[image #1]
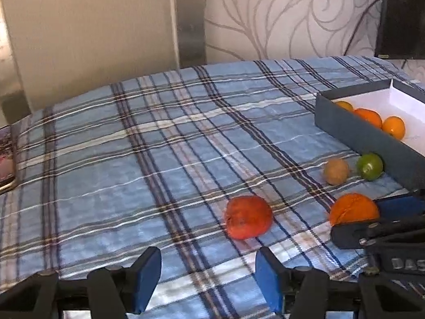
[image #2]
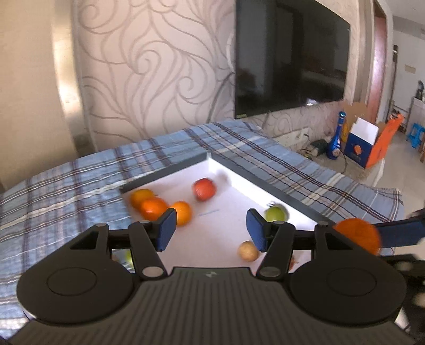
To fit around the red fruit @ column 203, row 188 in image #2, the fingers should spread 4 centimetres.
